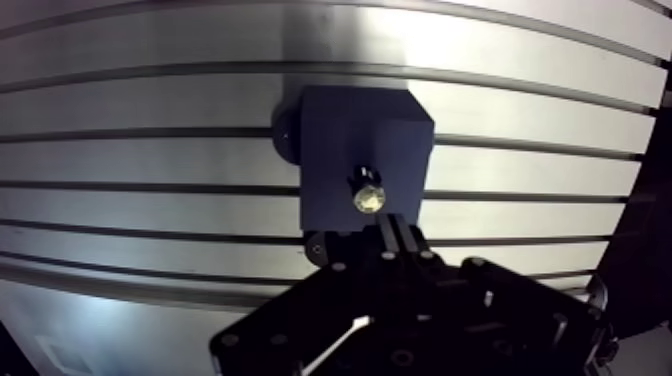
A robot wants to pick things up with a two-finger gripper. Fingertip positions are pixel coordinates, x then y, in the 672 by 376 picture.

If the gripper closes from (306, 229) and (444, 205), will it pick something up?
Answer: No

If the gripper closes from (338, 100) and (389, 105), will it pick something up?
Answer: No

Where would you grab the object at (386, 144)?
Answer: [[286, 172], [436, 174]]

